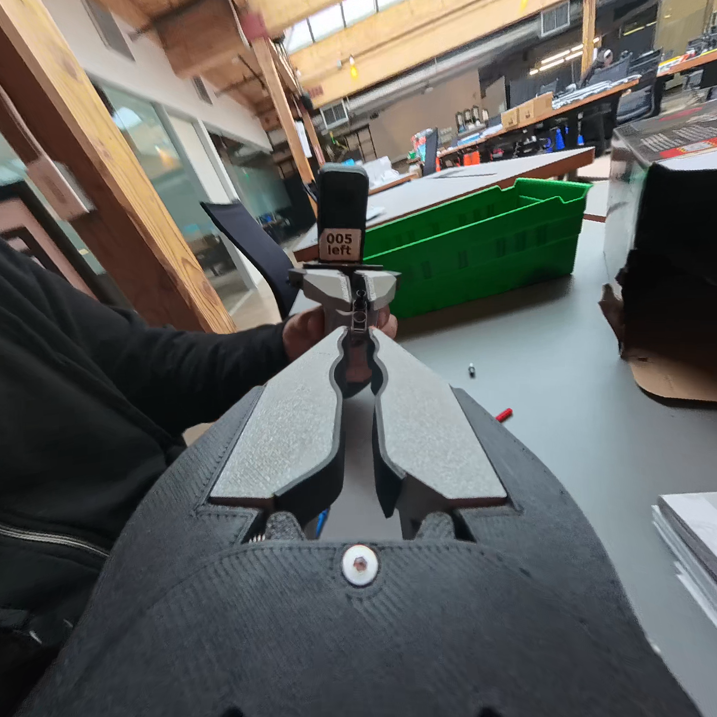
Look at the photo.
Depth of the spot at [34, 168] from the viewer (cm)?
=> It's 68.4cm away.
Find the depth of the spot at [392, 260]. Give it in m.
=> It's roughly 0.385m from the lens.
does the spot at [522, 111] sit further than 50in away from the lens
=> Yes
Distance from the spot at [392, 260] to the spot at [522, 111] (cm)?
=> Straight line: 328.1cm.
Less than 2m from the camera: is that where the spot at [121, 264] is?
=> Yes
